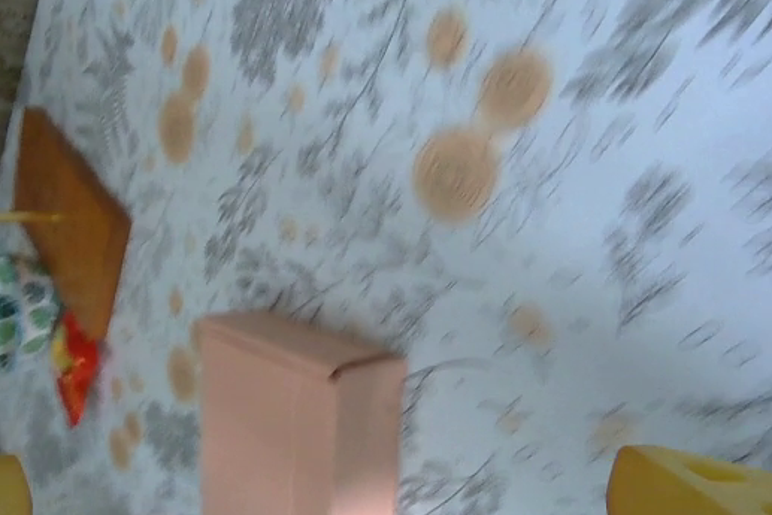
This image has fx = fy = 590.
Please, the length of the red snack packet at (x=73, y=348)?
It's about 9.6 centimetres long.
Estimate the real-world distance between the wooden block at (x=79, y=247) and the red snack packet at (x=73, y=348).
roughly 8.8 centimetres
